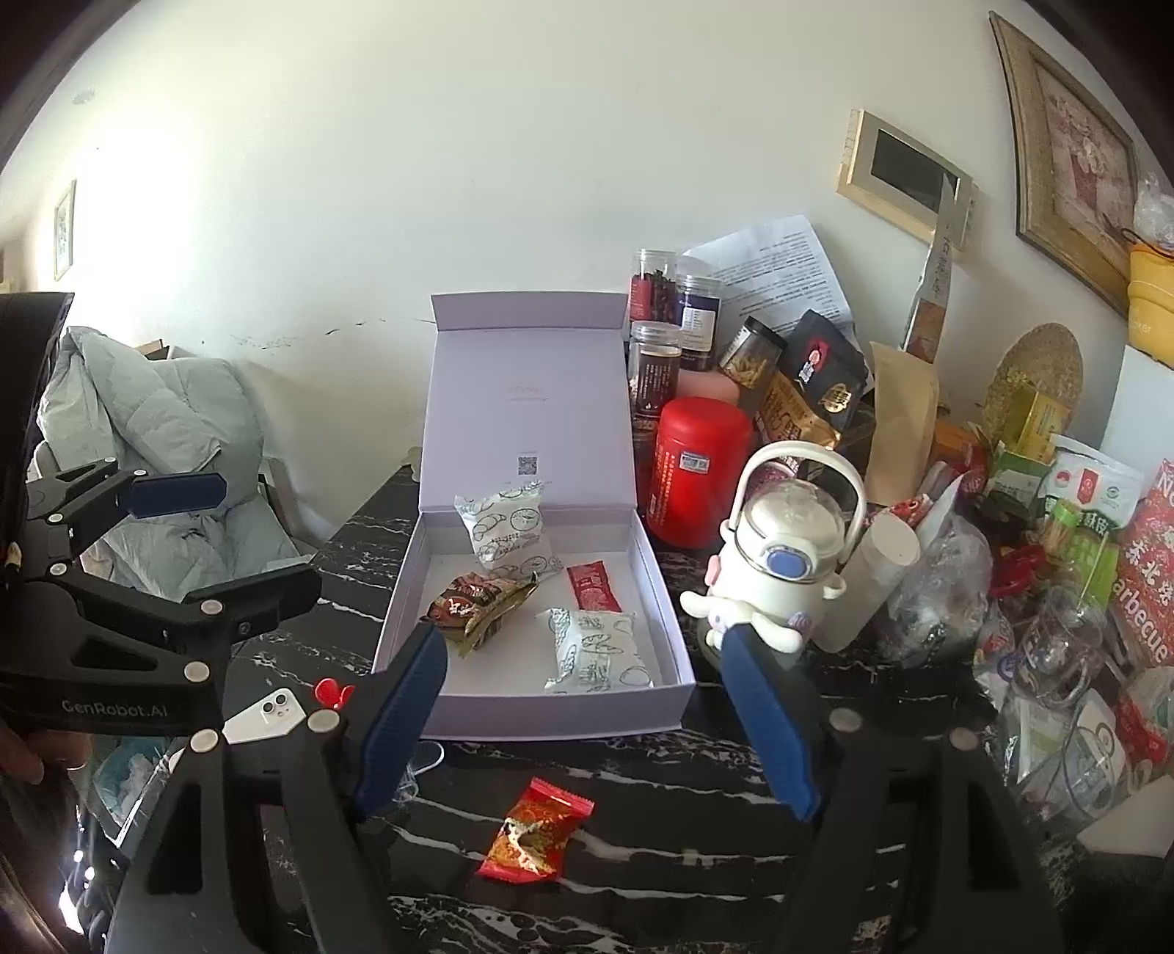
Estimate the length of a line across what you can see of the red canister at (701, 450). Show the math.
Actual size ≈ 16.7 cm
Opposite edges: (686, 547), (710, 399)
Apparent size = √((710 − 686)² + (547 − 399)²) = 150 px
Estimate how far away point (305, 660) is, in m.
0.333
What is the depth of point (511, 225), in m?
0.550
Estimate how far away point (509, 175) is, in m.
0.506
